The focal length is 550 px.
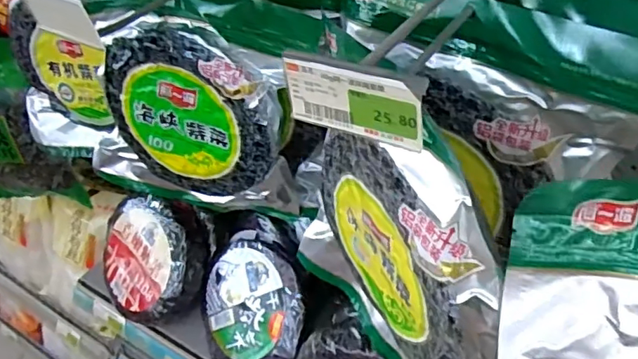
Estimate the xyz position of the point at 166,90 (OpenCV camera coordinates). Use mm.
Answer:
(-154, -90, 553)

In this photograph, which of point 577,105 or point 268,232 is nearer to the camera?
point 577,105

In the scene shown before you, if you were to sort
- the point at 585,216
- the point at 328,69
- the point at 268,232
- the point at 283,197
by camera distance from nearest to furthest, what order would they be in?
the point at 585,216
the point at 328,69
the point at 283,197
the point at 268,232

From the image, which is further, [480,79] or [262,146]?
[262,146]

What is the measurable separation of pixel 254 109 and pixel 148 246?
0.396 m

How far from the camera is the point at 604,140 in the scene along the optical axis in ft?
1.314

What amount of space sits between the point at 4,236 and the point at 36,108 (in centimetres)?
52.5

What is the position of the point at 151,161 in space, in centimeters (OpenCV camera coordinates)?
(-19.5, -2.1, 63.2)

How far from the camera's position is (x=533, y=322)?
0.822 feet

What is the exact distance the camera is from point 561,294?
0.818 feet

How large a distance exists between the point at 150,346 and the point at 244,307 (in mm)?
206

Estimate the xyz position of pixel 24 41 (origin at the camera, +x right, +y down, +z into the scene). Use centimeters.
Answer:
(-37.3, -17.5, 69.1)

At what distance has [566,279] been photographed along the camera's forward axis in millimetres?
250

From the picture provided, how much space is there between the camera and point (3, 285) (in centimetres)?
134.8

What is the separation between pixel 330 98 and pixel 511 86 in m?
0.175

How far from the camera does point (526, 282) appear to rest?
0.251 m

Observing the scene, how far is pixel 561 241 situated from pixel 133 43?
0.434 m

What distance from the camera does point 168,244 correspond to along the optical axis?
0.806 meters

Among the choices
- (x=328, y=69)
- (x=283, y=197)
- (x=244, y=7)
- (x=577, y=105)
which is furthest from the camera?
(x=283, y=197)

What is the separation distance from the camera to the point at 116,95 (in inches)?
22.97

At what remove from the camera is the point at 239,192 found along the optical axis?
63.7 cm

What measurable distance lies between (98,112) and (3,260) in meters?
0.703

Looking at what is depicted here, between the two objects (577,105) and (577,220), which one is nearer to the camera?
(577,220)
